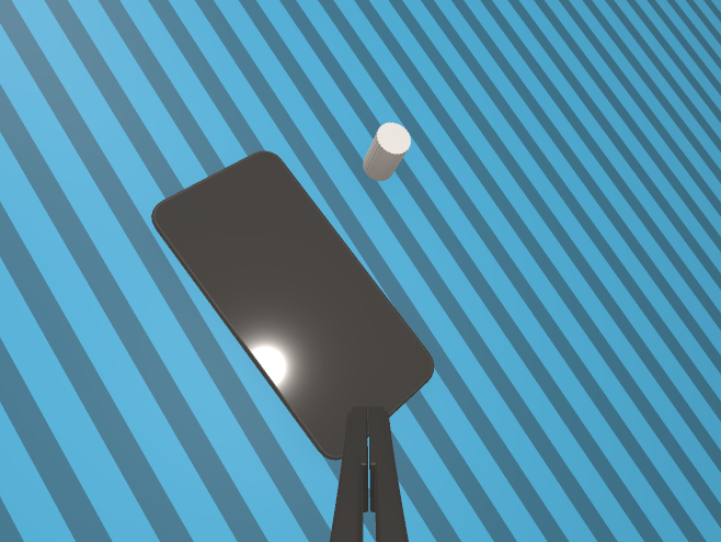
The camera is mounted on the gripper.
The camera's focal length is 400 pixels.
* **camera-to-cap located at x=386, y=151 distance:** 21.9 cm
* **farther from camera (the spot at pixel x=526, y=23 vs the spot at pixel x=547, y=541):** the spot at pixel x=526, y=23
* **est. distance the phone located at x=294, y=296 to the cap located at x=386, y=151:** 9.3 cm
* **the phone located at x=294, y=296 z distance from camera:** 20.7 cm
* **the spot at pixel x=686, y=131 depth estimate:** 33.5 cm
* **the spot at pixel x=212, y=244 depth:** 20.4 cm
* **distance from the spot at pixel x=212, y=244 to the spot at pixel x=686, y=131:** 38.7 cm
